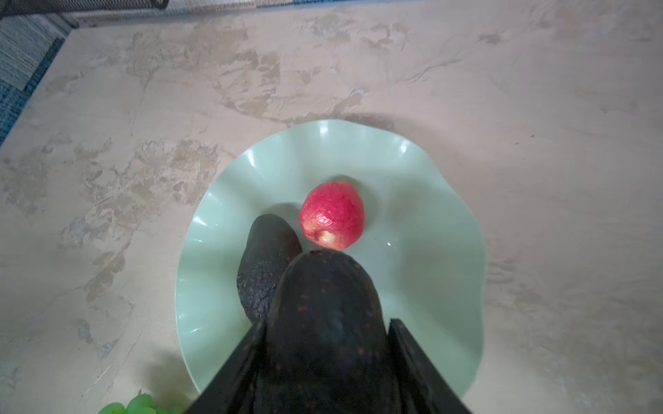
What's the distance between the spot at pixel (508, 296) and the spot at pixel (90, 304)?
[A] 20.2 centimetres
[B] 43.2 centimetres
B
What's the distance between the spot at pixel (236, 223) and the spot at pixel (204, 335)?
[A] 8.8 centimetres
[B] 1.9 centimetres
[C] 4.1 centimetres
A
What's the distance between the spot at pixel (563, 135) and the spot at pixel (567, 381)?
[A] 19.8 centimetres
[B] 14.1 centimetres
A
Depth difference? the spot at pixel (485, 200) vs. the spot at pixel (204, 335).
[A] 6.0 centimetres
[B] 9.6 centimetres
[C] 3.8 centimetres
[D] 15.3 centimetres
C
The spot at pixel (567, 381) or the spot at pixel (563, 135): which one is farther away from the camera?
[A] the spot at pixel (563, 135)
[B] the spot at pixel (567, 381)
A
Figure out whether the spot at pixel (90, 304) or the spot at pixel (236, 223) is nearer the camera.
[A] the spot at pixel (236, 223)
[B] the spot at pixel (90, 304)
A
